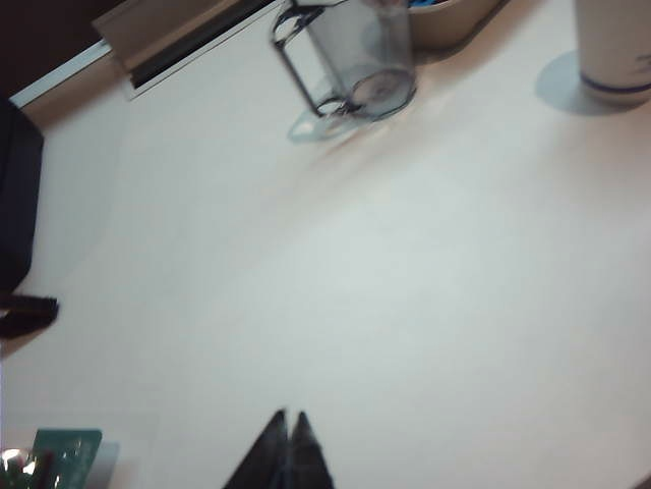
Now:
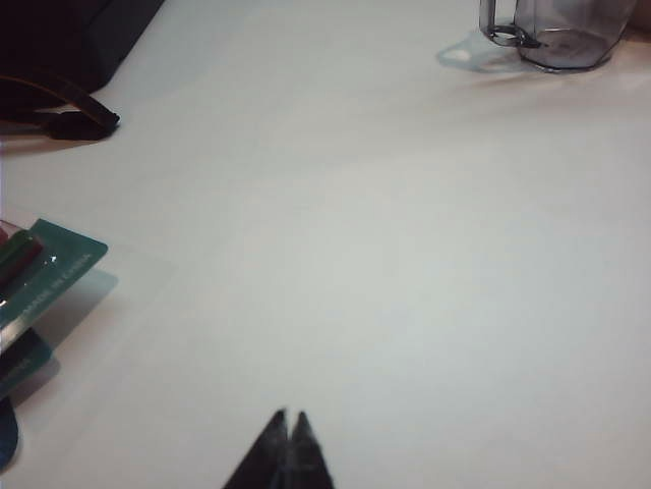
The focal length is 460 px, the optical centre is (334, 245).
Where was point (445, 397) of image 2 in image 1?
[380, 433]
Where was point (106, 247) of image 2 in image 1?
[100, 432]
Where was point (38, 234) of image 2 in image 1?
[43, 445]
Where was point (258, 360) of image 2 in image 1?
hidden
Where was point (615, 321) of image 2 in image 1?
[472, 323]
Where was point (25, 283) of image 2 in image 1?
[54, 488]
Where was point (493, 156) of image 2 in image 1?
[357, 216]
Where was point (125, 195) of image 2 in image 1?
[92, 368]
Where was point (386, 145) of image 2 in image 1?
[277, 237]
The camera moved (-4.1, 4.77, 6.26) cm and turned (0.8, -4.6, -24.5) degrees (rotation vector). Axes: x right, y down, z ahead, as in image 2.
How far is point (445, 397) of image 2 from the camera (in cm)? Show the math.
In image 1: (380, 433)
Lens distortion: small
Corrected for the turn = (380, 433) rotated by (-0.8, 4.6, 24.5) degrees = (332, 451)
Shift in x = 332 - 445 = -113 px
Pixels from centre = 332 - 334 = -2 px
Depth = (focal length · move right - pixels from centre · move ahead) / shift = (460 · (-4.1) - (-2) · 6.26) / (-113) = (-1886 - (-12.52)) / (-113) = -1873.48 / (-113) = 16.6 cm
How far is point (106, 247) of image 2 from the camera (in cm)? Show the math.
In image 1: (100, 432)
Lens distortion: small
Corrected for the turn = (100, 432) rotated by (-0.8, 4.6, 24.5) degrees = (88, 329)
Shift in y = 329 - 247 = 82 px
Pixels from centre = 329 - 245 = 84 px
Depth = (focal length · move down - pixels from centre · move ahead) / shift = (460 · 4.77 - 84 · 6.26) / 82 = (2194.2 - 525.84) / 82 = 1668.36 / 82 = 20.3 cm
